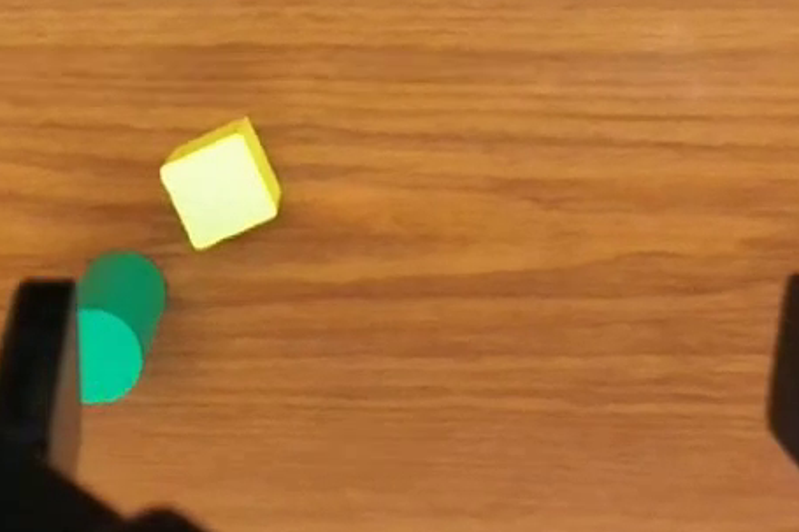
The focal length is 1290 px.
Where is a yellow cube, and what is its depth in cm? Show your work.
Position in the image: (220, 179)
Endpoints: (175, 205), (269, 162)
Span in pixels = √((269 - 175)² + (205 - 162)²) = 103 px
Actual span ≈ 3.3 cm
Distance from the camera = focal length · actual span / span in pixels = 1290 · 3.3 / 103 = 41.3 cm
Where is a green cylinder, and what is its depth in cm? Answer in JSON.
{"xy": [118, 294], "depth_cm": 40.4}
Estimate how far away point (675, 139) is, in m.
0.414
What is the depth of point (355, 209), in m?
0.433
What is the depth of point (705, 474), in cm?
44.1
